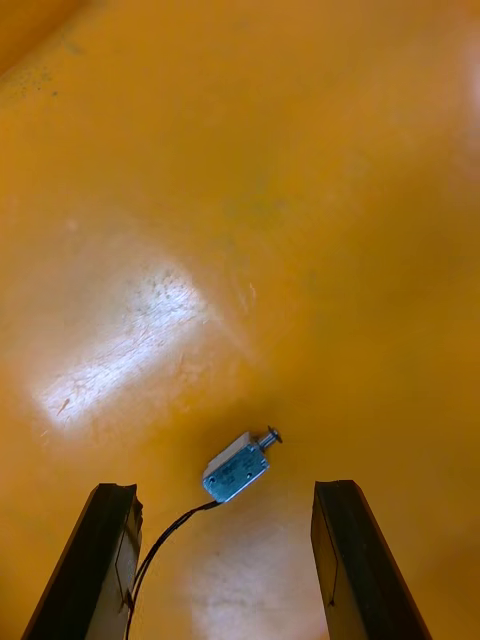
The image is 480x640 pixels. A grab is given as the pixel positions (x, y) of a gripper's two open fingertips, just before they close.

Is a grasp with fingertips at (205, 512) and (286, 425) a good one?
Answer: Yes

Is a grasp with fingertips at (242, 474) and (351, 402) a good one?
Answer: No

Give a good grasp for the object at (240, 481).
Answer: [[203, 423], [270, 501]]

